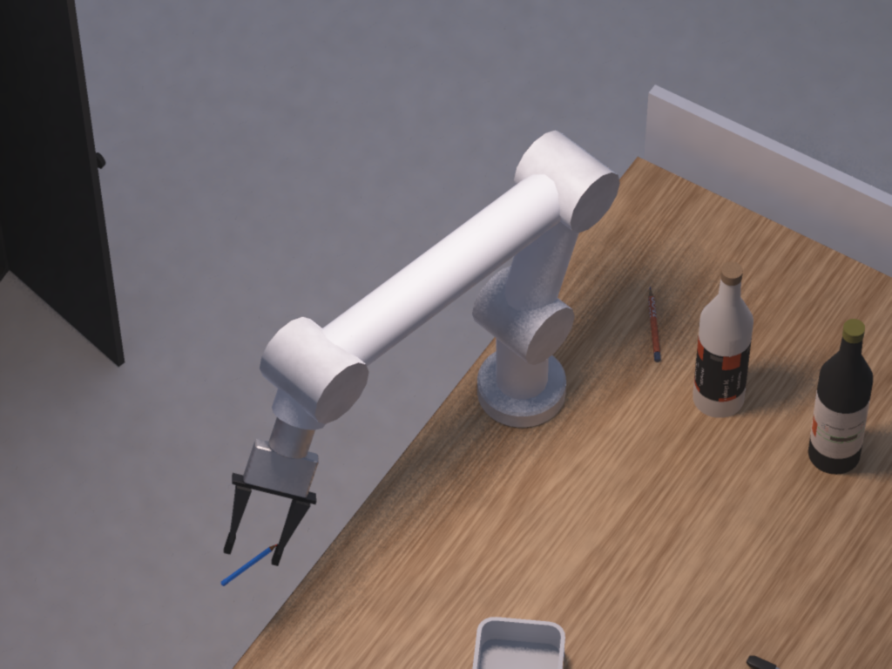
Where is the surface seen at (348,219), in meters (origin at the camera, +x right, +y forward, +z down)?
(-0.175, 5.771, -0.204)

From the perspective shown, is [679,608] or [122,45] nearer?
[679,608]

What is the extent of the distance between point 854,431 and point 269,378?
0.865 meters

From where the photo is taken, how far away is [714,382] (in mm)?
4672

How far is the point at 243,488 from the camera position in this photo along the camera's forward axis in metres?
4.370

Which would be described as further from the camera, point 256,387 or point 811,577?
point 256,387

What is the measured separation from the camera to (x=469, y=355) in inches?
219.96

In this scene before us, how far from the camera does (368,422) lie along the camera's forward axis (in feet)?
18.050

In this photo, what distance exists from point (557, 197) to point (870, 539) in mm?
685

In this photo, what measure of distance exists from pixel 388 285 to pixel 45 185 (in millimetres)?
1162

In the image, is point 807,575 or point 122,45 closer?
point 807,575

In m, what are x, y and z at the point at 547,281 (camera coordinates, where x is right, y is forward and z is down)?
(0.142, 4.534, -0.074)

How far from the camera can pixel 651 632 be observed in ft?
14.814

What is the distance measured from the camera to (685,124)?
4.989m

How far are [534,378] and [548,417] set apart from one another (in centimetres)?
7.6

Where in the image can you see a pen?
[654, 327]

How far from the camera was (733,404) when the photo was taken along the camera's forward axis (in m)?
4.720

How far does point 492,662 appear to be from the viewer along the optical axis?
14.711 ft
